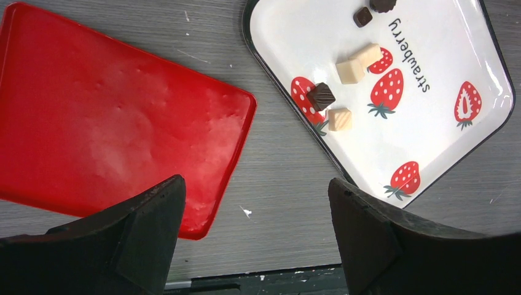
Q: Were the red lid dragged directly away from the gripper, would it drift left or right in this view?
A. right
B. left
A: B.
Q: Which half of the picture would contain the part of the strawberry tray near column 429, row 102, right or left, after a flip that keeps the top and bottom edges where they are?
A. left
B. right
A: A.
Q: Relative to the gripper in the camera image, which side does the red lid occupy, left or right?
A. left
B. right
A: A.
